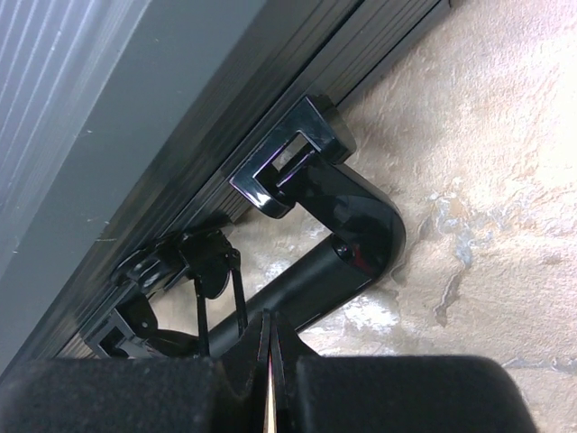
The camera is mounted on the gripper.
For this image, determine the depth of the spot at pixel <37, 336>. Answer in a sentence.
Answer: That's 13.0 centimeters.
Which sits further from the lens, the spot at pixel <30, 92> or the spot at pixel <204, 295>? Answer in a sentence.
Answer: I'd go with the spot at pixel <204, 295>.
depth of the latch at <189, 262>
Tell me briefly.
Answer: 13.9 centimeters.
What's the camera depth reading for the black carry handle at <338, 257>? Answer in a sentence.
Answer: The camera is 14.1 centimeters from the black carry handle at <338, 257>.
